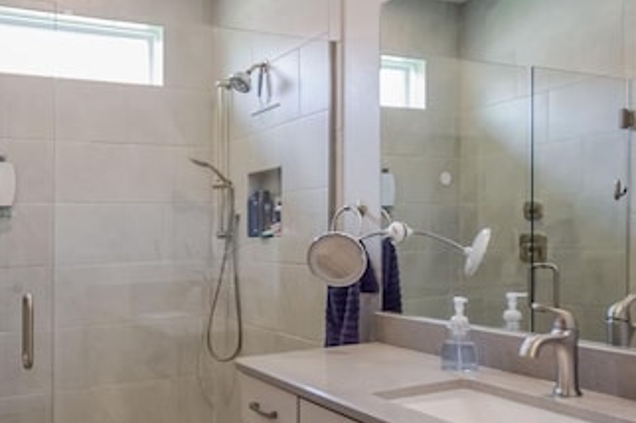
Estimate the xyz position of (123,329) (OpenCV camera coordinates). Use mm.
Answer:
(-909, 550, 2500)

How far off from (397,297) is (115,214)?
130 centimetres

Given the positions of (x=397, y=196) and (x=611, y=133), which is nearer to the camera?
(x=611, y=133)

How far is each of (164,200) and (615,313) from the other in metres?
1.83

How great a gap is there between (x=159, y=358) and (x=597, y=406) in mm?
1864

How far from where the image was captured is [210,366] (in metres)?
2.70

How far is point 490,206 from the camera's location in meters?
1.85

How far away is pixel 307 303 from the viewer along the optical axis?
7.59ft

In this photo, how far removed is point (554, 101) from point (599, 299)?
524mm

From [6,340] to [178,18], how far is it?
185cm

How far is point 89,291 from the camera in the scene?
2.39 meters

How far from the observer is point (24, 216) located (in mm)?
2176

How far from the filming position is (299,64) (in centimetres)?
242

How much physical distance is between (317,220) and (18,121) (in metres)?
1.31

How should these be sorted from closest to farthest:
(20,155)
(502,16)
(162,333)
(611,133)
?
(611,133)
(502,16)
(20,155)
(162,333)

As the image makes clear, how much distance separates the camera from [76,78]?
2428 mm

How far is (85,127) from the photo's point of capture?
243cm

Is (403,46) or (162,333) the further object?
(162,333)

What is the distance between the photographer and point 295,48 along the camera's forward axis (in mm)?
2440

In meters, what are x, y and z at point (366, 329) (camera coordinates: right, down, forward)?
(0.15, 0.42, 2.07)

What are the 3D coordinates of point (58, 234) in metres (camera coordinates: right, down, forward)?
(-1.12, 0.10, 2.27)

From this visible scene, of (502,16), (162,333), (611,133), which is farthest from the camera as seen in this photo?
(162,333)

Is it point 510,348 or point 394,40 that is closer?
point 510,348
